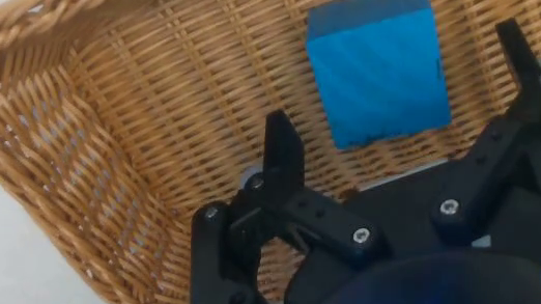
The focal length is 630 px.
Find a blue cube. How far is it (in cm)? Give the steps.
Pixel: (379, 61)
Opposite edges: (315, 79), (439, 50)
Size in the image = sqrt((439 - 315)^2 + (79 - 50)^2) = 127 px
Physical size ≈ 5.0 cm
Depth = focal length * physical size / size in the image = 630 * 5.0 / 127 = 24.8 cm
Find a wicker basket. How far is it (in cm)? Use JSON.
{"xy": [108, 116], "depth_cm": 32.1}
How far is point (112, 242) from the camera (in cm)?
31.7
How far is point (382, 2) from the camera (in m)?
0.262
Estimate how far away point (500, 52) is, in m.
0.301
